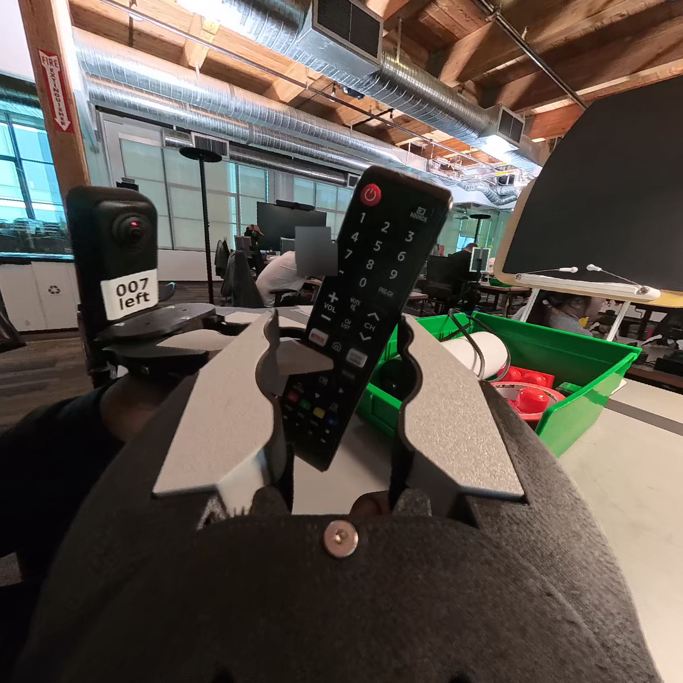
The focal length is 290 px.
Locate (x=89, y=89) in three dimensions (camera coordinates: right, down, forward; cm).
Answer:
(-308.6, -308.6, 350.4)

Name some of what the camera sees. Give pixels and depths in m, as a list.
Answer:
- pale table (628,480): 0.271 m
- remote (380,258): 0.132 m

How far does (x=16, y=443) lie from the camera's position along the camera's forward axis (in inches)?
9.11

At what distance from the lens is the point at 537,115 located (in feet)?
14.84

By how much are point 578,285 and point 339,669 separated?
25.61 inches

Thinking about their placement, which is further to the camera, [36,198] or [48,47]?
[36,198]

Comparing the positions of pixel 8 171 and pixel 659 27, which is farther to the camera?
pixel 8 171

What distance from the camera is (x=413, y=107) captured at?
124.07 inches

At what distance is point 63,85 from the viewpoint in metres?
2.01

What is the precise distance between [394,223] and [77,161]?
3140 mm

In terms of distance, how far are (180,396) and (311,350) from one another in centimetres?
7.7

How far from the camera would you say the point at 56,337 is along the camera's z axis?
9.653 feet

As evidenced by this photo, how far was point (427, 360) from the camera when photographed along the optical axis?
0.335 feet

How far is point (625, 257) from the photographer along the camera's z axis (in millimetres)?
474

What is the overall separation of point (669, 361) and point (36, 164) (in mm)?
6340

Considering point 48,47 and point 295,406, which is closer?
point 295,406

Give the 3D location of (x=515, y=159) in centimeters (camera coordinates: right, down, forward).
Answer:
(274.2, -286.0, 451.3)

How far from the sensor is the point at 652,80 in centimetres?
349.6
